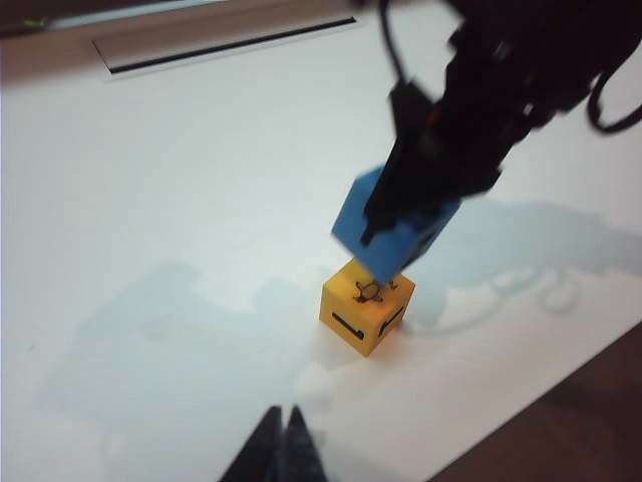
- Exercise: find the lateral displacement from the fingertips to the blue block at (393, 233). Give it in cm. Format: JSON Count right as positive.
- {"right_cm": 4.5}
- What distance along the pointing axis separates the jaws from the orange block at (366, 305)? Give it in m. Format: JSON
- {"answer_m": 0.200}
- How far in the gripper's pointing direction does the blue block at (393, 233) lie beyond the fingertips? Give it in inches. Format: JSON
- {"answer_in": 6.7}
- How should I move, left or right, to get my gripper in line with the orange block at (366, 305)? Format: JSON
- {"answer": "right"}
